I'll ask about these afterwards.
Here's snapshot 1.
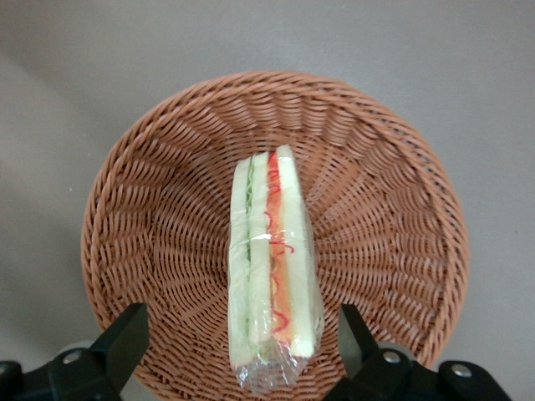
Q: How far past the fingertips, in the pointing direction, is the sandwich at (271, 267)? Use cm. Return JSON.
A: {"answer_cm": 3}
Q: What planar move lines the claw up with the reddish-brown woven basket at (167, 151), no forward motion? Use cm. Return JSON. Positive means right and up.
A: {"right_cm": -7, "up_cm": 8}
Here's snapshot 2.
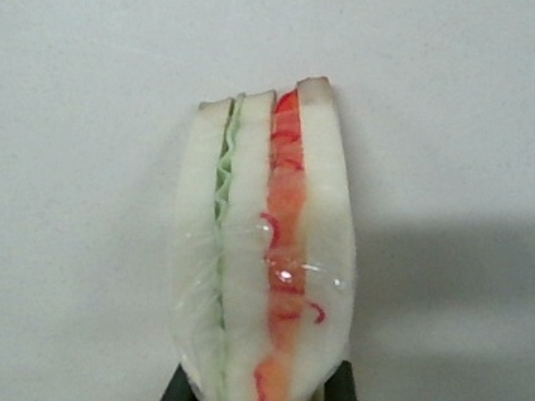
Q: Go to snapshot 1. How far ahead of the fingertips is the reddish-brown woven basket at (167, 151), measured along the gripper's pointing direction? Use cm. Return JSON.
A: {"answer_cm": 11}
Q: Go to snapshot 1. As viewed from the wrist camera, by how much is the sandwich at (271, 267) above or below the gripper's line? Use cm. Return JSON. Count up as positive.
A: {"up_cm": 1}
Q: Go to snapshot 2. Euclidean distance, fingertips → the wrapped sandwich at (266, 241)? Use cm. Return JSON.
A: {"answer_cm": 5}
